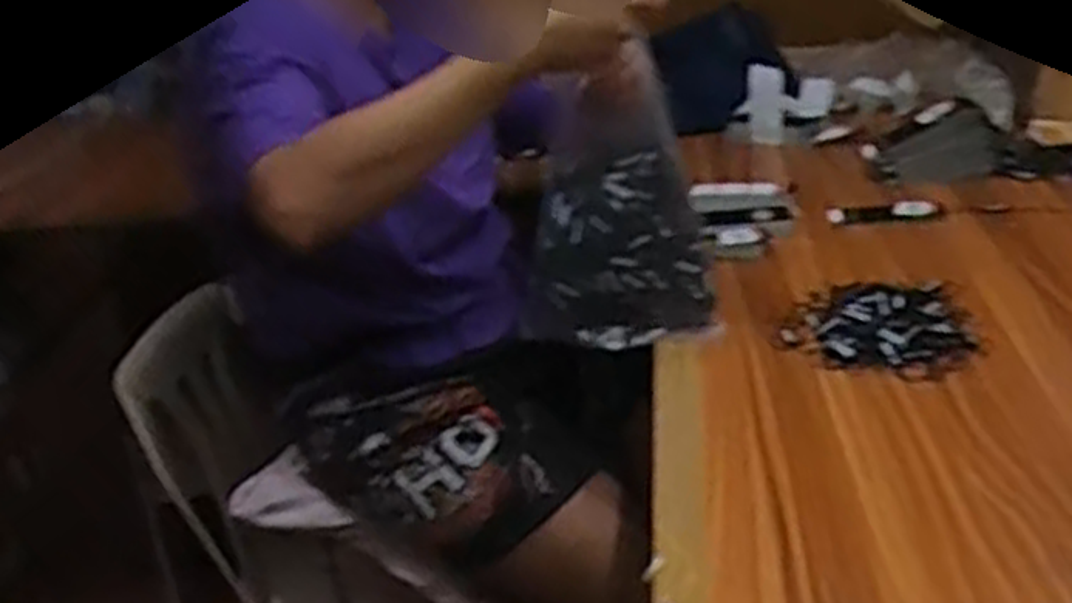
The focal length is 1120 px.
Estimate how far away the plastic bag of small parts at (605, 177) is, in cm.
103.0
